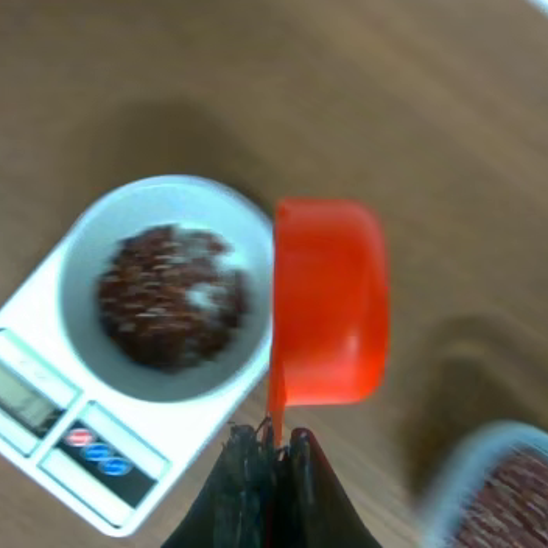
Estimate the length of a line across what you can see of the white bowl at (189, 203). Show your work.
Physical span ≈ 12.4 cm
Edges: (166, 176), (166, 400)
Span in the image = 400 − 176 = 224 px
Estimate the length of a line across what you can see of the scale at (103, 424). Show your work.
Physical span ≈ 15.6 cm
Edges: (43, 262), (230, 415)
Span in the image = √((230 − 43)² + (415 − 262)²) = 242 px
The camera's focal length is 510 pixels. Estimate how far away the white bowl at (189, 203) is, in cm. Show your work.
Depth = focal length × physical span / span in the image = 510 × 12.4 / 224 = 28.2 cm
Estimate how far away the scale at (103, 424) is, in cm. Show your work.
Depth = focal length × physical span / span in the image = 510 × 15.6 / 242 = 32.9 cm
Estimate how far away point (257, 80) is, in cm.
38.4
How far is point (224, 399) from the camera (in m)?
0.330
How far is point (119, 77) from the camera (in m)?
0.370
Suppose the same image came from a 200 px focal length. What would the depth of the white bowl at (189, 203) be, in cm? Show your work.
Depth = focal length × physical span / span in the image = 200 × 12.4 / 224 = 11.1 cm
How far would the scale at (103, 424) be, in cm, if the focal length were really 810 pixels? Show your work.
Depth = focal length × physical span / span in the image = 810 × 15.6 / 242 = 52.2 cm
